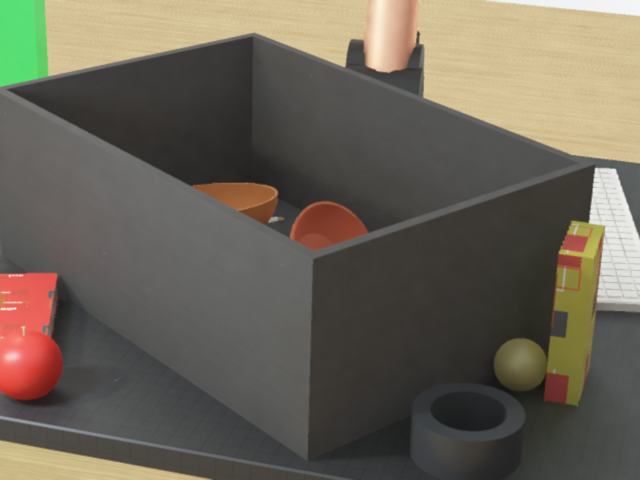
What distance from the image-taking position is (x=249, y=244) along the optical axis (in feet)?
4.823

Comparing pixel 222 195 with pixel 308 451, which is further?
pixel 222 195

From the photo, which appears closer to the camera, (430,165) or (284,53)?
(430,165)

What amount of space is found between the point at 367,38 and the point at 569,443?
721 millimetres

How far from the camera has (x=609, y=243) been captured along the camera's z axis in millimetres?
1938

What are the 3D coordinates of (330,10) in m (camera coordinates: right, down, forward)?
(0.042, -0.916, 6.029)

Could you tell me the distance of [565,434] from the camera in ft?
5.069

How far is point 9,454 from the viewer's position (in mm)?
3032

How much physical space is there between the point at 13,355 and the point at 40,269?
29.9 centimetres

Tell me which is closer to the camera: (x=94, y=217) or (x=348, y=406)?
(x=348, y=406)

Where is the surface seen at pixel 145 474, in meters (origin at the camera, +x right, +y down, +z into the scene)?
(-0.344, 0.463, 2.979)

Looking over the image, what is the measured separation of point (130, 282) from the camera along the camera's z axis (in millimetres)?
1668

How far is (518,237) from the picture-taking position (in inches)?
62.55

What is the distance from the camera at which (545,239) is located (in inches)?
63.82

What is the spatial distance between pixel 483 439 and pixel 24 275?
624mm

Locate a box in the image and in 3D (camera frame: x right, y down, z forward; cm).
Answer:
(574, 312), at (26.2, 7.5, 155.5)

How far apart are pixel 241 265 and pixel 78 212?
308 mm

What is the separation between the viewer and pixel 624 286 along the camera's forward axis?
5.987ft
